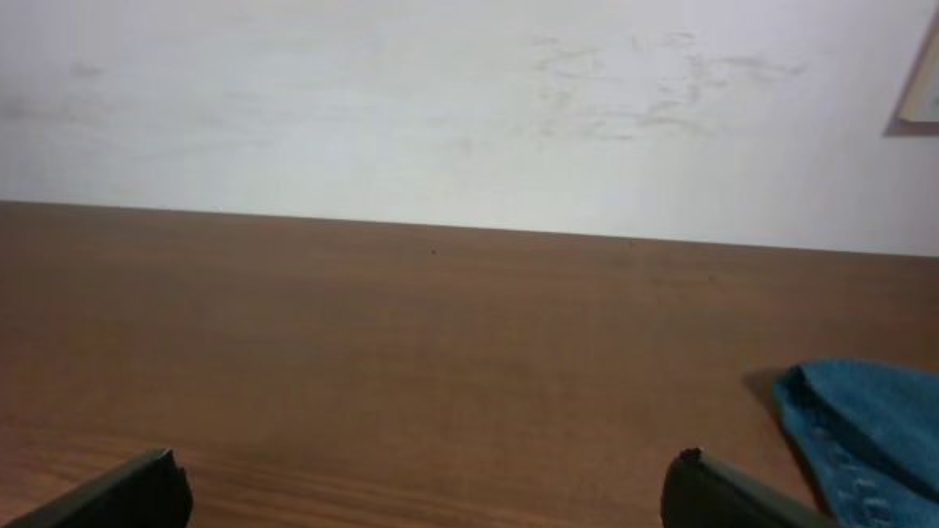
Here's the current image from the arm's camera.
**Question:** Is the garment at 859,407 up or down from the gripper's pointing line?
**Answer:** Go down.

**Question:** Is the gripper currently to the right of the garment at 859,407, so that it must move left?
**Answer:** No

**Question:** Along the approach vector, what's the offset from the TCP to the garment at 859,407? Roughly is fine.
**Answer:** I'd say 0.18 m.

